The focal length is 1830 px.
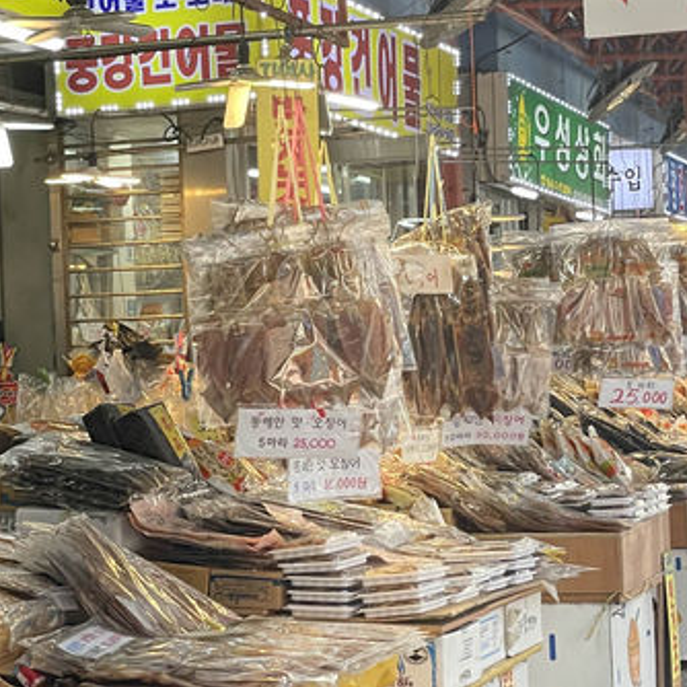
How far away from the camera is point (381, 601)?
5.57m

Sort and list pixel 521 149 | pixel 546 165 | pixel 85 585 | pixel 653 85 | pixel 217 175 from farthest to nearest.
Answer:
pixel 653 85 > pixel 546 165 > pixel 521 149 > pixel 217 175 > pixel 85 585

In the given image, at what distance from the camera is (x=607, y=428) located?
10766 mm

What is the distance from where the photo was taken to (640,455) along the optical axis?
10.7m

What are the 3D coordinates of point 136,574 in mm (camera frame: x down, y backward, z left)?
(589, -4640, 526)

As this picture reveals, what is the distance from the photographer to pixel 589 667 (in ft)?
26.4

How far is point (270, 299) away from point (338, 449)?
1.53ft

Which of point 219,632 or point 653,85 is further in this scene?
point 653,85

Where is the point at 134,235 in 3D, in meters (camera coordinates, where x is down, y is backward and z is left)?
(-0.77, -12.92, 1.48)

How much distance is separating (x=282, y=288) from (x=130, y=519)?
891 millimetres

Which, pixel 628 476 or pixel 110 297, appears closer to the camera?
pixel 628 476

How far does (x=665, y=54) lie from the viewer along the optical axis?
2281cm

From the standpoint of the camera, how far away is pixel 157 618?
4.49 m

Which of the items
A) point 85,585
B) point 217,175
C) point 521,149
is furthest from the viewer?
point 521,149

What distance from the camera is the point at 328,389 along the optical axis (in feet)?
16.8

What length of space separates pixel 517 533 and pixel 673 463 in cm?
282

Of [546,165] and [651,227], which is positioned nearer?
[651,227]

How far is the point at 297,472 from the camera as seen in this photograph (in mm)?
5187

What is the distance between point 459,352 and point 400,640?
1745 millimetres

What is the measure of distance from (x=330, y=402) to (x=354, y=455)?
17 centimetres

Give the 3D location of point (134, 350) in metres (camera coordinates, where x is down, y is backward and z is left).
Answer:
(0.04, -9.26, 1.06)

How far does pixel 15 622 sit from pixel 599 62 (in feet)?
63.8

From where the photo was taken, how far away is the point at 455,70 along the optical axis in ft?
53.6
